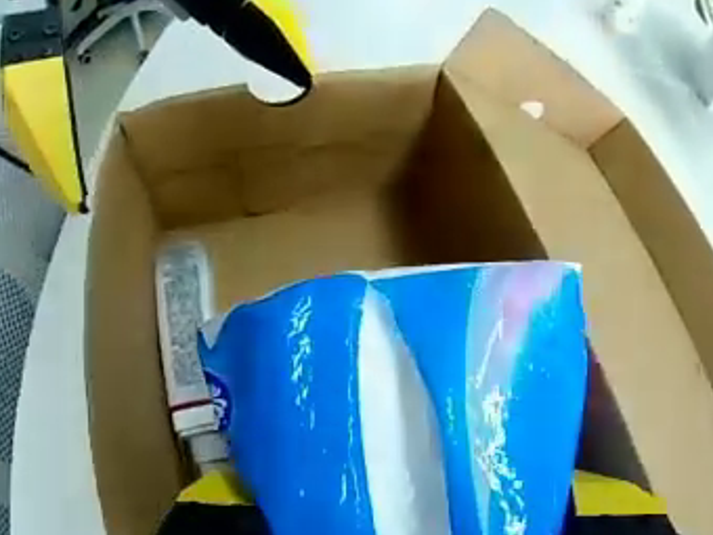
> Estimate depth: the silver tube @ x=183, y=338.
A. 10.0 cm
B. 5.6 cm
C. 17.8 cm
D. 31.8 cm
C.
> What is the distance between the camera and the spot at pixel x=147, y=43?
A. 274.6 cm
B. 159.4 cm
B.
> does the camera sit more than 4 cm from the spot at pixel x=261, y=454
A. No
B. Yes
B.
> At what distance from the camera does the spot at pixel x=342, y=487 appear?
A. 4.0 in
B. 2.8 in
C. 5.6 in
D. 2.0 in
B.
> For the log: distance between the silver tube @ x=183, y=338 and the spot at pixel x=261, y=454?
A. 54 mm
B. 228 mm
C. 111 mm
C.
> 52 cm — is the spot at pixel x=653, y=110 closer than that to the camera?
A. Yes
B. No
A.
